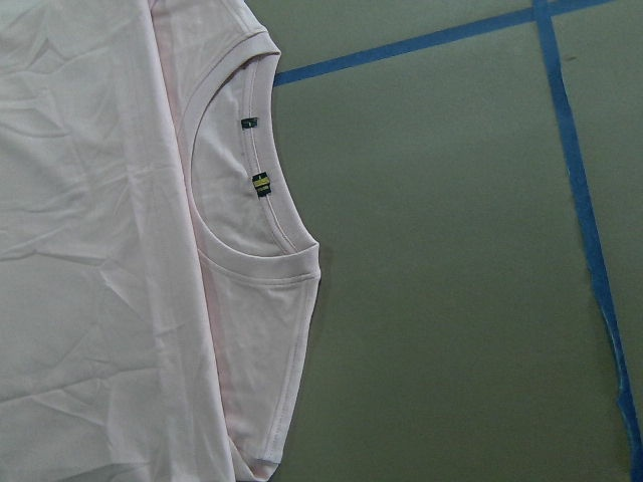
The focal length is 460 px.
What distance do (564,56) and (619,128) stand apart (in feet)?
0.196

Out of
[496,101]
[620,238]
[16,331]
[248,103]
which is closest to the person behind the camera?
[620,238]

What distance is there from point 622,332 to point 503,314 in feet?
0.225

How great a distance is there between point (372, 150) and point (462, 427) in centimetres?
19.6

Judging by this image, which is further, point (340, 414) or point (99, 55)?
point (99, 55)

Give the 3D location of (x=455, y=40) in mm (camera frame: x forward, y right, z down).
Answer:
(329, 94, -141)

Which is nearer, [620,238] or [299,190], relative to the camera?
[620,238]

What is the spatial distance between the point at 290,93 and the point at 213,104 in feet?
0.206

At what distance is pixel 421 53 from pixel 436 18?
28 mm

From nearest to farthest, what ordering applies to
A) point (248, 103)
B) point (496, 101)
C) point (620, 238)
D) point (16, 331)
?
point (620, 238) < point (496, 101) < point (248, 103) < point (16, 331)

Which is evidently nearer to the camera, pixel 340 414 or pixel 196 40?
pixel 340 414

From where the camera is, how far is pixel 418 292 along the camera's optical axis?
0.315m

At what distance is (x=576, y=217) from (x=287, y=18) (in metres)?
0.256

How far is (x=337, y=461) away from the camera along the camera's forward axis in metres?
0.314

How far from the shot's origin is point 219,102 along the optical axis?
0.365m

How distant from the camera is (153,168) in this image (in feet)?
1.208

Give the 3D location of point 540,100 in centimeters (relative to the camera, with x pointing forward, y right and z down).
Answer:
(31.0, 14.5, -9.3)

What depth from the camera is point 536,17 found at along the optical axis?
31.7 centimetres

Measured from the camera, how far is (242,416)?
331 mm

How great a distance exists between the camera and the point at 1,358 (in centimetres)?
38.4

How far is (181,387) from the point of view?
0.341m

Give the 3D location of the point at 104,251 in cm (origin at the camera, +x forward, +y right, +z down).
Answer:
(37.5, -17.6, 1.0)

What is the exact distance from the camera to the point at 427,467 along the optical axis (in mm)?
298
